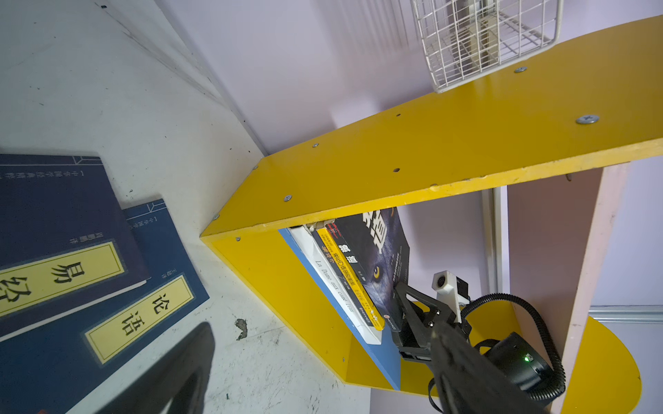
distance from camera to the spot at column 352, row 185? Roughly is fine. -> 24 cm.
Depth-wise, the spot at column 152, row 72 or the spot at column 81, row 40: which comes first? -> The spot at column 81, row 40.
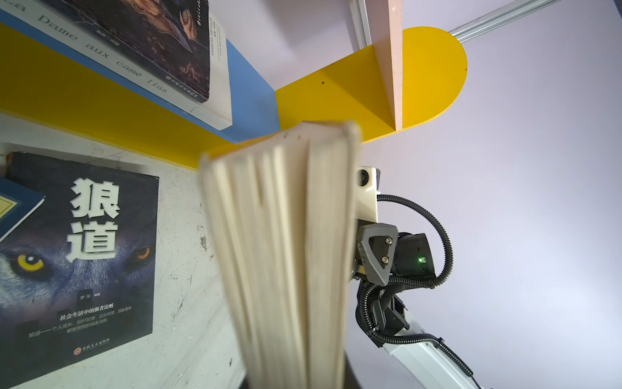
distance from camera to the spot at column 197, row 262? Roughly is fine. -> 42 cm.
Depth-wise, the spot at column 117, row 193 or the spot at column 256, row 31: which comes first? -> The spot at column 117, row 193.
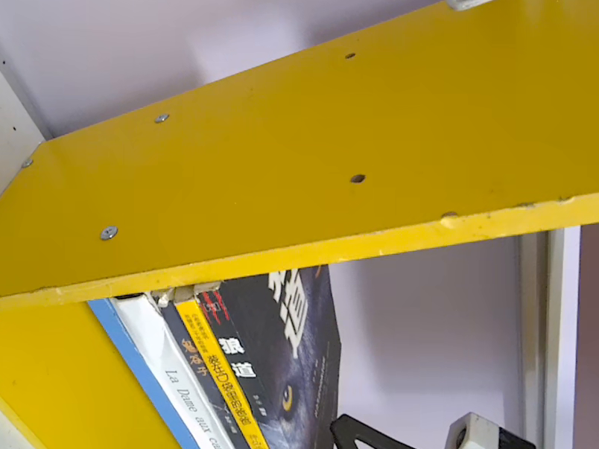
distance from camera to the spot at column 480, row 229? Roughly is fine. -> 21 cm.
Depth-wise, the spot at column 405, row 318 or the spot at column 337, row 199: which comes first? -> The spot at column 337, row 199.
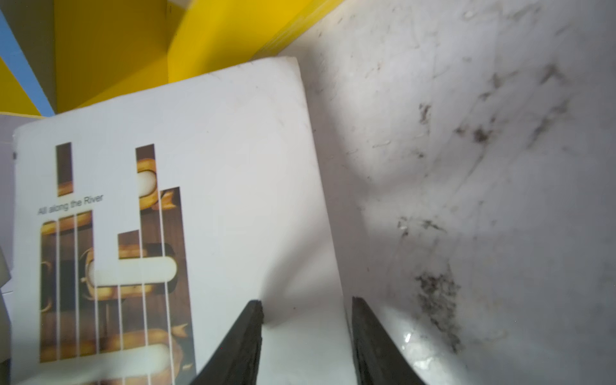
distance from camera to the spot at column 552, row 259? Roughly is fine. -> 6 cm.
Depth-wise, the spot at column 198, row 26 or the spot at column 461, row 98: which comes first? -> The spot at column 461, row 98.
